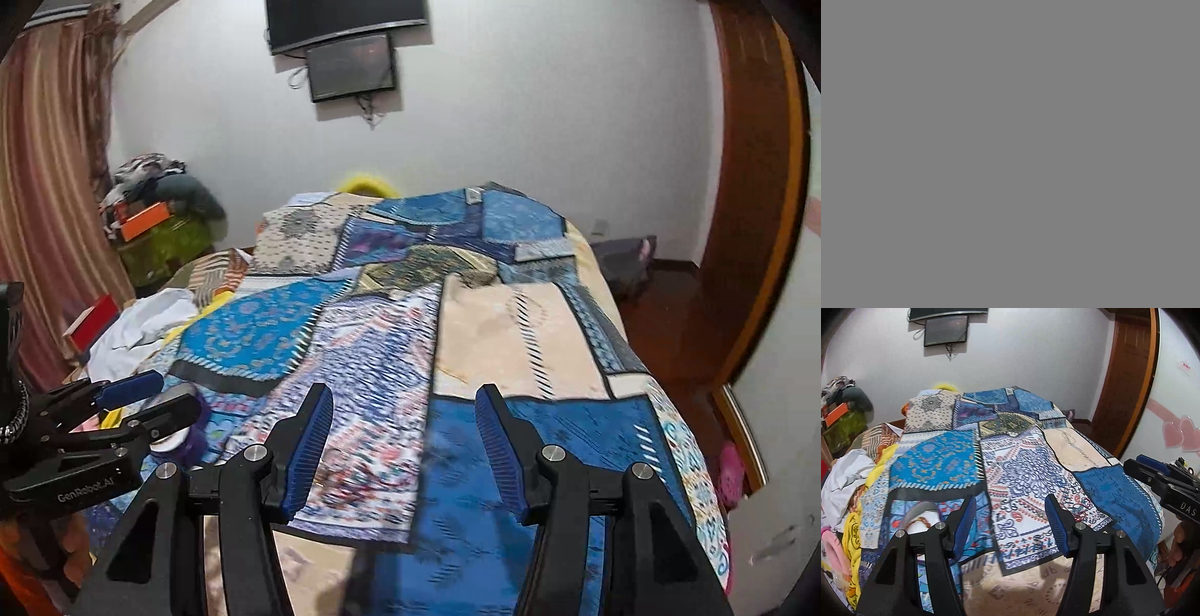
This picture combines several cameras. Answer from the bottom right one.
I'd like to know which is nearer the camera: the spot at pixel (x=1105, y=478) or the purple-rimmed jewelry tray seen at (x=921, y=516).
The purple-rimmed jewelry tray seen at (x=921, y=516).

What's the depth to the patchwork bedspread seen at (x=1014, y=474)?
25.0cm.

How far away does the spot at pixel (x=932, y=453) sit from the point where this was shot?
31.7cm.

What is the distance between the camera and the spot at pixel (x=910, y=430)?
49.0cm.

How far is the purple-rimmed jewelry tray seen at (x=921, y=516) from the patchwork bedspread seen at (x=1014, y=474)?
17.1cm.

How far off is the spot at pixel (x=1091, y=389) from whoever took this picture?
173.6cm.

I need to know: is the spot at pixel (x=907, y=480) over 50cm from the camera? Yes or no?
No.

I want to know how far the spot at pixel (x=1091, y=389) is from the spot at pixel (x=932, y=453).
225.3cm.

